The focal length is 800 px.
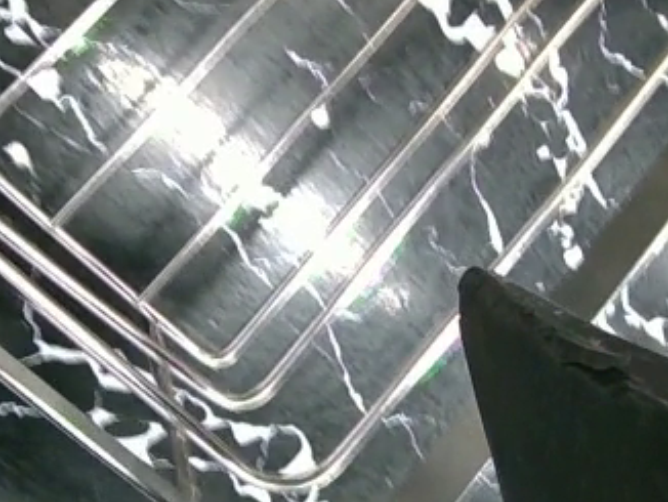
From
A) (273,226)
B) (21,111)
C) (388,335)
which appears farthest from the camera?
(388,335)

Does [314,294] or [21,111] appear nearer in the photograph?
[21,111]

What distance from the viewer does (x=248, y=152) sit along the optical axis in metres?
0.238

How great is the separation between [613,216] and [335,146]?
111 mm

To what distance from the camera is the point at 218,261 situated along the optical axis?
239mm

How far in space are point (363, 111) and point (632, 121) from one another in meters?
0.106

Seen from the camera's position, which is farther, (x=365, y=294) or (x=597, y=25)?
(x=597, y=25)

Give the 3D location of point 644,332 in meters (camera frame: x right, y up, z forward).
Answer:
(0.112, -0.029, 0.309)

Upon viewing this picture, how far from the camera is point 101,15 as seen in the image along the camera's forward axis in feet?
0.703

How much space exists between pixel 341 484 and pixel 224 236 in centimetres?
9.1

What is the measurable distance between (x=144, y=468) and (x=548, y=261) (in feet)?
0.498

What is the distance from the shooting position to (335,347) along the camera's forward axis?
0.259 m

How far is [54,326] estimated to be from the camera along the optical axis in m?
0.222

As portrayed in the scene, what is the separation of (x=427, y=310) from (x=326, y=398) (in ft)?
0.144

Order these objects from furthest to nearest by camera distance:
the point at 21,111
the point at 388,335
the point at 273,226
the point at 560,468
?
the point at 388,335
the point at 273,226
the point at 21,111
the point at 560,468

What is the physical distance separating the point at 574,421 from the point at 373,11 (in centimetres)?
17.0

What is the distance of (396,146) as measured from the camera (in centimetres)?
25.7

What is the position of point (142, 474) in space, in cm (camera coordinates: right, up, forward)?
(-5.7, -6.6, 23.8)

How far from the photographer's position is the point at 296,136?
243 mm

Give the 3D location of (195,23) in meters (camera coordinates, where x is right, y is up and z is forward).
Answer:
(-0.040, 0.066, 0.226)

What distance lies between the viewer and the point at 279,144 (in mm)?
241

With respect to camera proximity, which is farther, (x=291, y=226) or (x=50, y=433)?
(x=291, y=226)

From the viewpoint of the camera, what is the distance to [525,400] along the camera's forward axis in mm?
126
